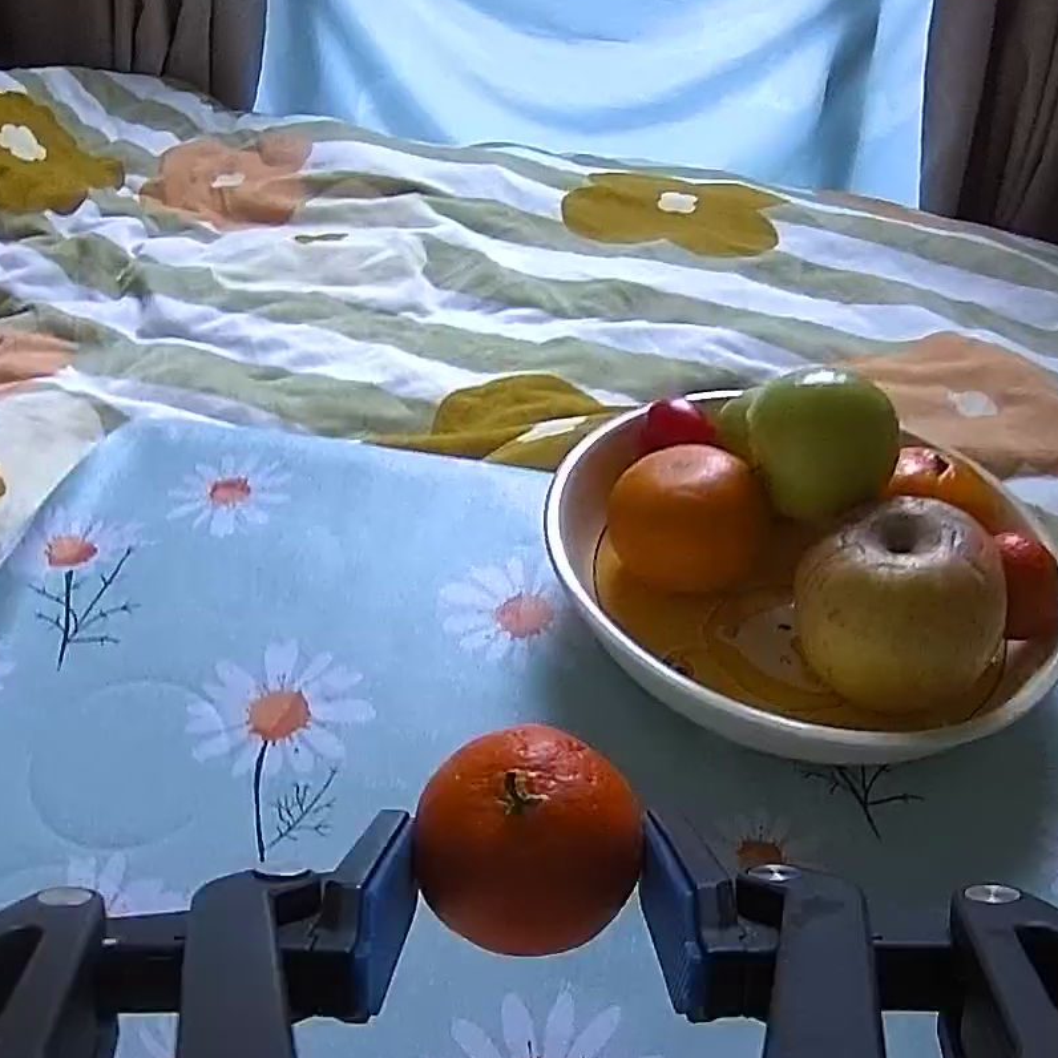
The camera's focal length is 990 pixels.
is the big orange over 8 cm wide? no
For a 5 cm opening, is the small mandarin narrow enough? yes
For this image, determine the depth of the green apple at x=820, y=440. approx. 32.5 cm
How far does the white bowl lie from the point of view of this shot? approx. 28.2 cm
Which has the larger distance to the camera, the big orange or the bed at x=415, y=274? the bed
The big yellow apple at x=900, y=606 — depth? approx. 28.9 cm
